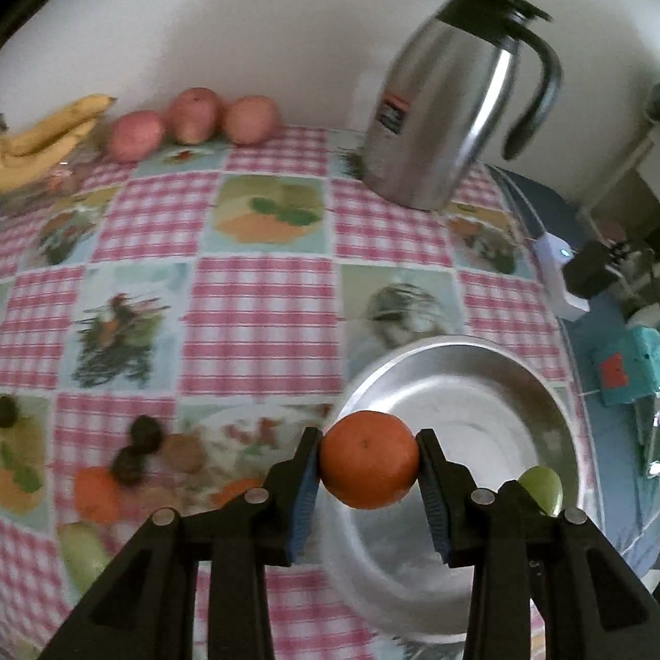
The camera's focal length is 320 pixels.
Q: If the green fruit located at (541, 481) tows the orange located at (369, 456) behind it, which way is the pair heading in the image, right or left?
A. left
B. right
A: B
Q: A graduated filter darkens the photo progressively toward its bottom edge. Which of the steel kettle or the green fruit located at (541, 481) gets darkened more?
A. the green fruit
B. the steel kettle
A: A
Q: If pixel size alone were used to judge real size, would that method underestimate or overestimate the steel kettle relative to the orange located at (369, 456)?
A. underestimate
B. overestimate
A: A
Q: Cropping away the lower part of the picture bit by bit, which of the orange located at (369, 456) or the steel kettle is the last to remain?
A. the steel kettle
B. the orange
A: A
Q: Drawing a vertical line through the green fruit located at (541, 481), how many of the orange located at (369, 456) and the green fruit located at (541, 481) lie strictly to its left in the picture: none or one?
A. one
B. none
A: A
